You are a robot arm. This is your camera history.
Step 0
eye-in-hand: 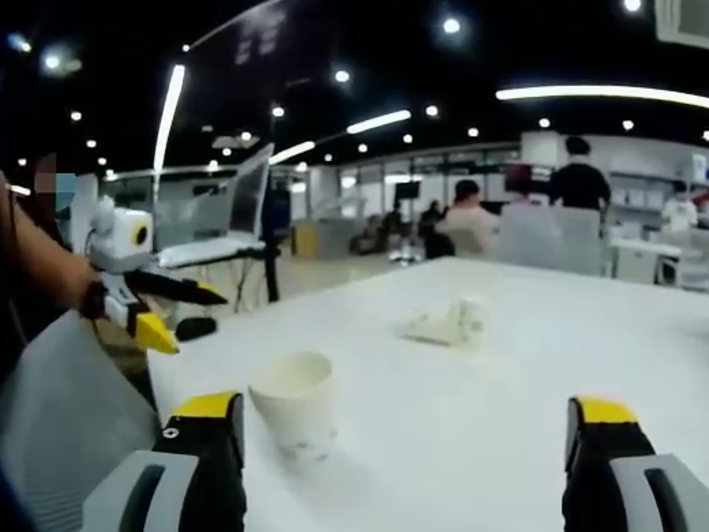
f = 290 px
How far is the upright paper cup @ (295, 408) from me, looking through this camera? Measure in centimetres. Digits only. 18.2
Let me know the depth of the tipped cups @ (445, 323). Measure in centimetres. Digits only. 44.6
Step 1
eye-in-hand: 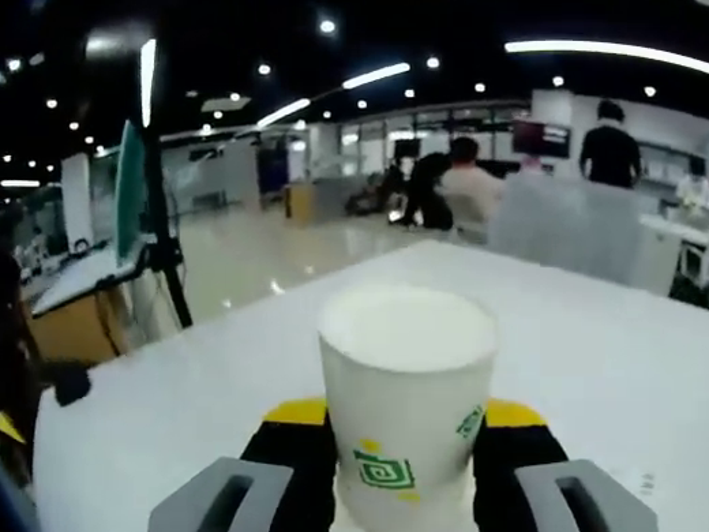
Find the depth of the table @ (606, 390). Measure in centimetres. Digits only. 24.4
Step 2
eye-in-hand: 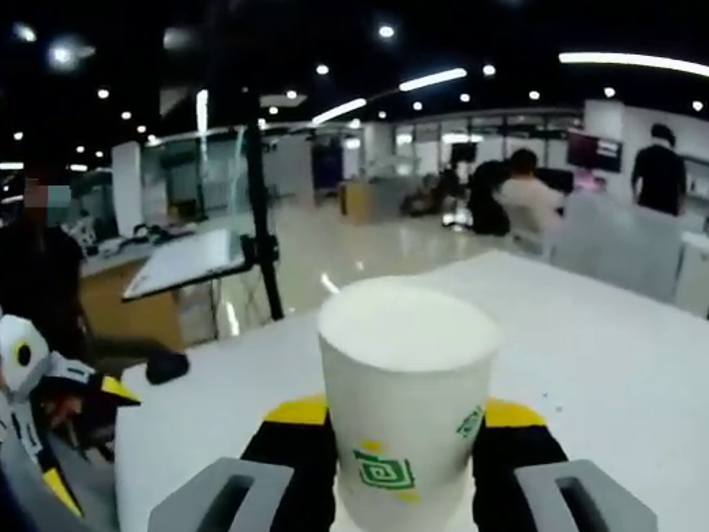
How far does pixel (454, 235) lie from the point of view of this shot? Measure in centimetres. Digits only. 465.3
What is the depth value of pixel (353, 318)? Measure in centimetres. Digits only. 8.1
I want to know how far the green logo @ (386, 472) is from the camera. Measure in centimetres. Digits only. 7.1
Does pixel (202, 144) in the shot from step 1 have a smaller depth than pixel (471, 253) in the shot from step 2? No.
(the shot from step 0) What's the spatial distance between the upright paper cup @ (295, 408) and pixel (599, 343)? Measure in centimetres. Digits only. 50.6
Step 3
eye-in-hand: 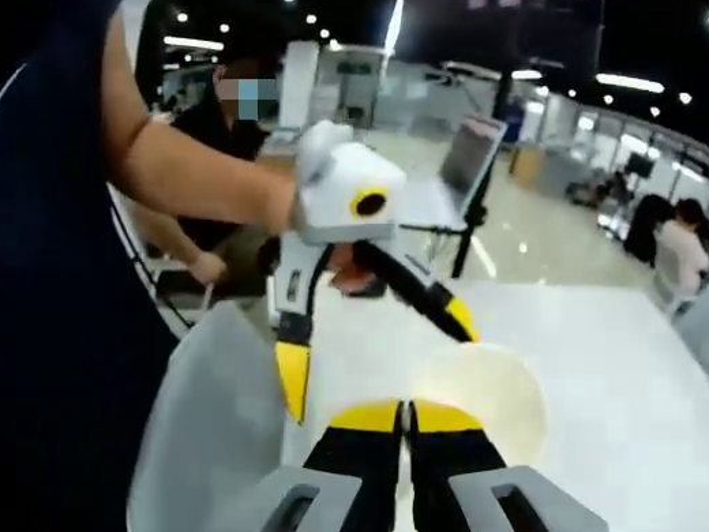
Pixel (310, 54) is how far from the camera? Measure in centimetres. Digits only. 516.7
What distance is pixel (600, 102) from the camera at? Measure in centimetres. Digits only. 309.3
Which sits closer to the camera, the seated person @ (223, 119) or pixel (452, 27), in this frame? pixel (452, 27)
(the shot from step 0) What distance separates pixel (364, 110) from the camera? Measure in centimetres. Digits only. 454.5
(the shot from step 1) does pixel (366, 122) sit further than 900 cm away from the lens No.
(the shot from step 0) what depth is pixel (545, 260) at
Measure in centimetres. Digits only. 96.7
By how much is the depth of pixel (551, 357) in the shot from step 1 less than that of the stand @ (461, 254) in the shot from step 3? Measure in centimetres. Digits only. 47.0
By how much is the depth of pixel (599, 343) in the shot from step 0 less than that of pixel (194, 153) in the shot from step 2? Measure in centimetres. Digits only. 481.4
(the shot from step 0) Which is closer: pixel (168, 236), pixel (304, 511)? pixel (304, 511)
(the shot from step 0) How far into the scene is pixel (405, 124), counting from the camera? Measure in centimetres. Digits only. 513.9
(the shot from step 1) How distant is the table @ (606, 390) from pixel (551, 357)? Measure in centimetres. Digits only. 10.4
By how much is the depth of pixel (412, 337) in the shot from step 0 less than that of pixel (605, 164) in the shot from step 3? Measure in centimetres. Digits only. 294.3
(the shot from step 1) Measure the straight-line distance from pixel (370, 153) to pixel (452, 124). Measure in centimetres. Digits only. 168.1
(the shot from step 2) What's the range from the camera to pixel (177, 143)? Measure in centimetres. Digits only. 498.7
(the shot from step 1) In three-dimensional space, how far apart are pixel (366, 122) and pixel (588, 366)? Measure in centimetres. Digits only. 561.2
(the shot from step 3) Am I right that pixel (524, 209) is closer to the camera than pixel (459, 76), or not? Yes.
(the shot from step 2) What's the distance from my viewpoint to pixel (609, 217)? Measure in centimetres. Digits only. 64.4
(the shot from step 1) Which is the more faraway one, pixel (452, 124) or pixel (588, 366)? pixel (452, 124)
